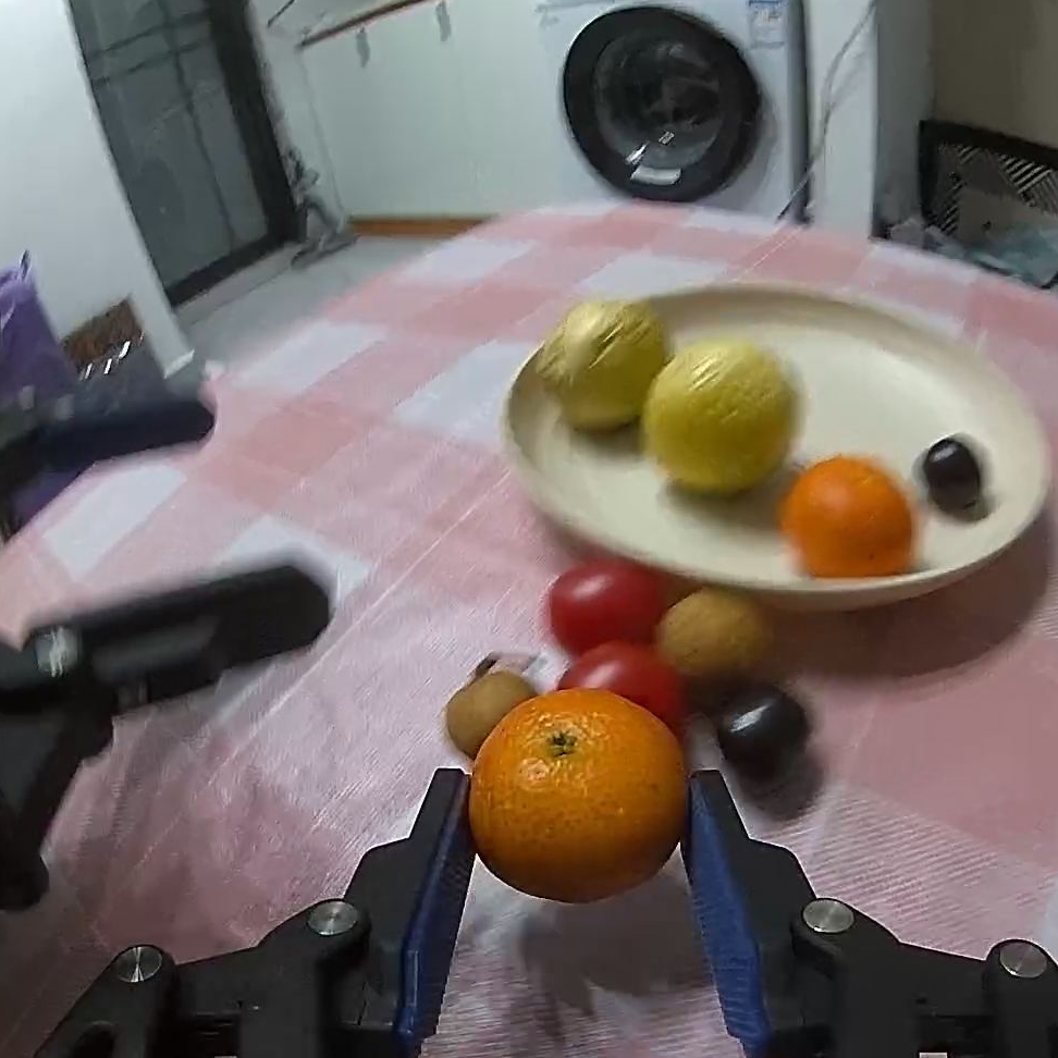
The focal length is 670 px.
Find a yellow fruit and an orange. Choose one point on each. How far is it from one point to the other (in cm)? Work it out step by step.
Yellow fruit: at (723, 408), depth ≈ 18.6 cm
Orange: at (578, 777), depth ≈ 10.5 cm
Difference in the image plane ≈ 9.8 cm
Depth difference = 18.6 − 10.5 = 8.1 cm
Straight-line distance = √(difference in the image plane² + depth difference²) = √(9.8² + 8.1²) = 12.7 cm
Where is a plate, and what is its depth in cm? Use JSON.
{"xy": [886, 384], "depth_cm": 24.8}
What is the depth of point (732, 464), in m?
0.193
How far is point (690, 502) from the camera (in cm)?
21.8
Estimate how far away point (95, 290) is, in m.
1.077
